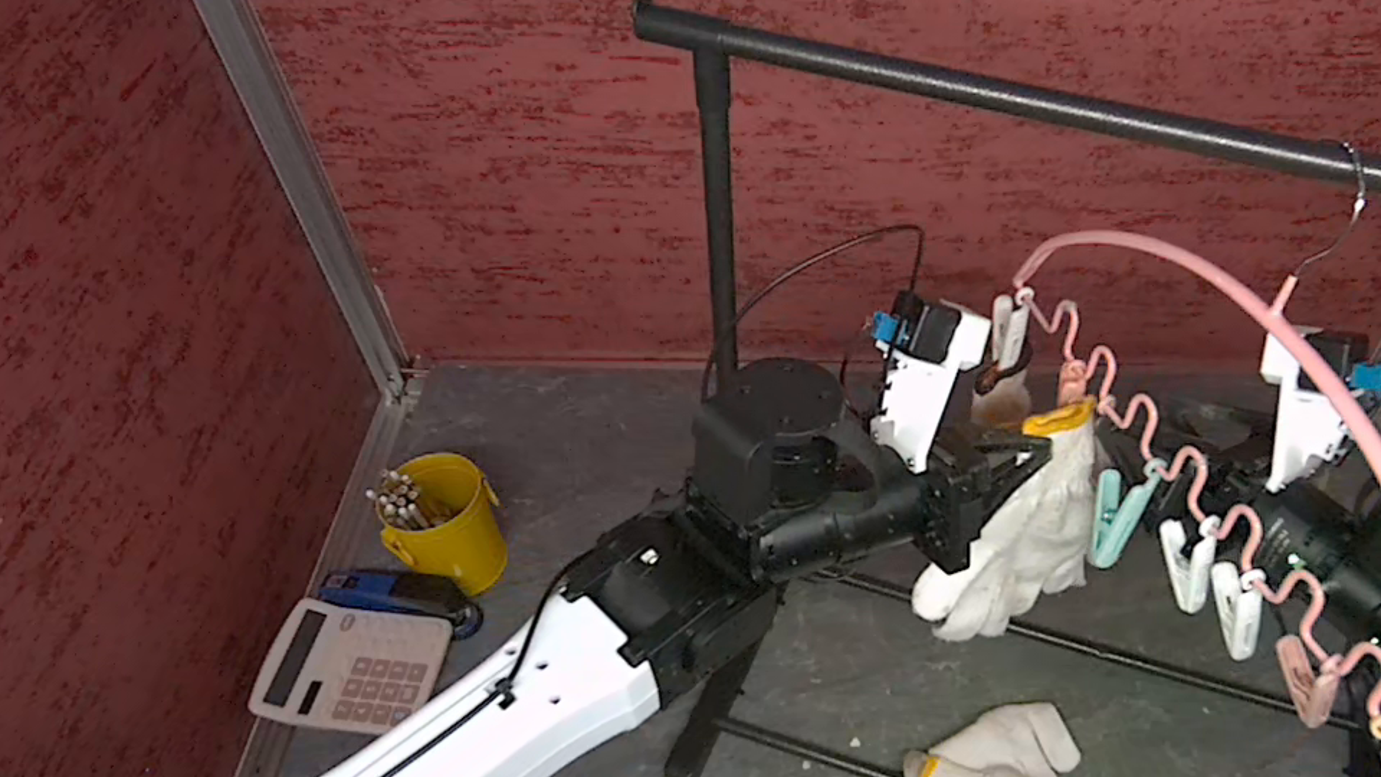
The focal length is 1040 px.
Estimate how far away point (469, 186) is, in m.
1.073
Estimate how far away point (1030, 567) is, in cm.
74.0
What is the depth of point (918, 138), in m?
1.023
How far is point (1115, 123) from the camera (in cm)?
48.5
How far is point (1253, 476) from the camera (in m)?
0.594
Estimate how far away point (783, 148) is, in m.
1.030
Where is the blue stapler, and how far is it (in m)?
(412, 593), 0.977 m
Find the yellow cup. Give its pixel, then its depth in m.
(435, 511), 0.944 m
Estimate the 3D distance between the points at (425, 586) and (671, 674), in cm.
57.1
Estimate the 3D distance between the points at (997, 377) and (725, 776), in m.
0.435
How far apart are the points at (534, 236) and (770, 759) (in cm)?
60.6
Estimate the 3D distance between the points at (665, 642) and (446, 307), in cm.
85.3
